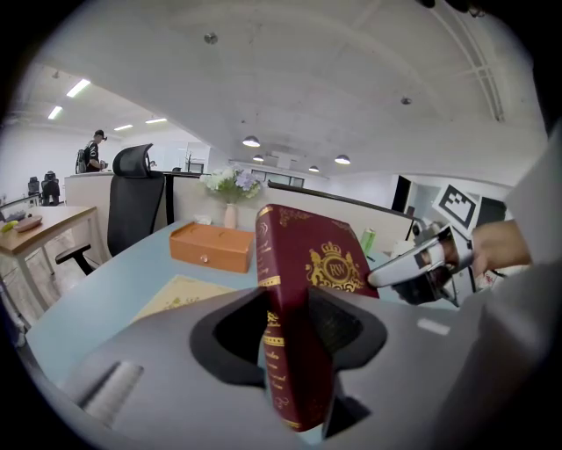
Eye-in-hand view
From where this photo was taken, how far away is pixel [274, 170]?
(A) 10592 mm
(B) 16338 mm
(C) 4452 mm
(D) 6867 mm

D

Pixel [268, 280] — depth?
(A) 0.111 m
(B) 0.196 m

A

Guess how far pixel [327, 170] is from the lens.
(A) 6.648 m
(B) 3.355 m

A

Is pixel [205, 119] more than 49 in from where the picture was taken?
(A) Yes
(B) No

A

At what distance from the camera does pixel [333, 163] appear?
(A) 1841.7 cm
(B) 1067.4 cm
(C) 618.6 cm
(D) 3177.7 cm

C

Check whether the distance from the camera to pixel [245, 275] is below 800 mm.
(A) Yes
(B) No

A

